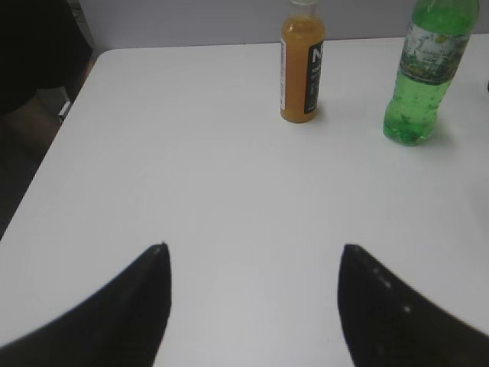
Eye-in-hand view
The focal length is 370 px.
Measured only along the gripper's pointing direction, how far away from the fingertips is the sprite bottle seen at 442,23? No need to be exact. Tell me briefly.
270 mm ahead.
To get the tool pointing straight at the sprite bottle seen at 442,23, which way do I go and by how much? No need to be exact. Tell me briefly.
Move the gripper 174 mm right and 80 mm up.
